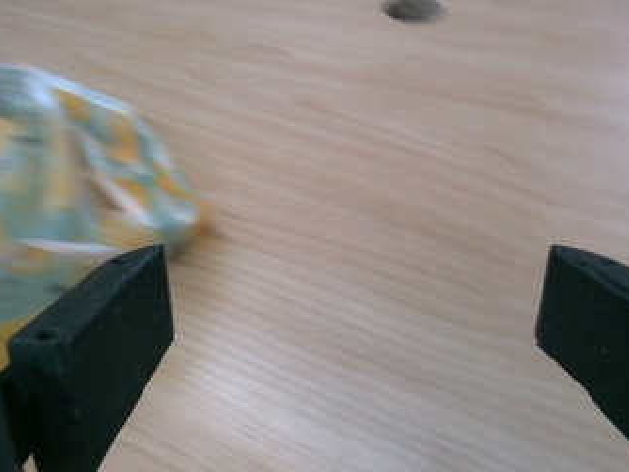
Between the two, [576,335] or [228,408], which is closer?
[576,335]

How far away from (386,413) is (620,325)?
0.326 ft

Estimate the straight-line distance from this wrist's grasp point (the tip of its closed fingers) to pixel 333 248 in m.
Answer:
0.09

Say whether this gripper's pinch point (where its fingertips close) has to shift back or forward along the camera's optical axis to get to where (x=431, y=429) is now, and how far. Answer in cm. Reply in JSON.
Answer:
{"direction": "forward", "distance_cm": 3.7}

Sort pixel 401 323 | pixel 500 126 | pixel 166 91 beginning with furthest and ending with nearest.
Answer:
pixel 166 91 → pixel 500 126 → pixel 401 323

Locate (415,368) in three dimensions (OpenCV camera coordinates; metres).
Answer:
(0.039, 0.051, 0.164)

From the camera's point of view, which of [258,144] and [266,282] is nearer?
[266,282]

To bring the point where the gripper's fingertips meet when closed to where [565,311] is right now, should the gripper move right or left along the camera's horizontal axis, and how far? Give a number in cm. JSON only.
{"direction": "right", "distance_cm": 4.1}

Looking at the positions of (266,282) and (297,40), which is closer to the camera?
(266,282)

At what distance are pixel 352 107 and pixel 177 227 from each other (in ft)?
0.45

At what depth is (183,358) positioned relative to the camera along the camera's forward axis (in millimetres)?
173

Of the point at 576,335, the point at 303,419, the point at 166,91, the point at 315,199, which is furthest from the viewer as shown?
the point at 166,91

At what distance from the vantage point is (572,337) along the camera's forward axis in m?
0.08

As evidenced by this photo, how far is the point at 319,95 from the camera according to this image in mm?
285

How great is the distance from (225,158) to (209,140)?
0.83 inches

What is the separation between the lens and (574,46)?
12.00 inches

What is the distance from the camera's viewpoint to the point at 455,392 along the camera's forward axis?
15.7 cm

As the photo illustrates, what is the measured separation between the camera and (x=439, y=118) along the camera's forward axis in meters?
0.26

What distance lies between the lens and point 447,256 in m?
0.20

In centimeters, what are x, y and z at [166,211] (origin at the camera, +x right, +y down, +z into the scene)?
(-7.4, -1.2, 21.4)

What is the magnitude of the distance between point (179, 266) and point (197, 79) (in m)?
0.16

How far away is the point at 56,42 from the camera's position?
1.167 ft

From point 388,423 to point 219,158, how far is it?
0.561ft

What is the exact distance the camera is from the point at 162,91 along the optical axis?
0.982ft

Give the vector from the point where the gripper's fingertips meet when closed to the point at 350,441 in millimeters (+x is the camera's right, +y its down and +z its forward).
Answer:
(3, 65, 37)

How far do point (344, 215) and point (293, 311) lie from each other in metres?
0.06

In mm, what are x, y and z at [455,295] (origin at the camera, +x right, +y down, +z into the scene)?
(60, 26, 183)
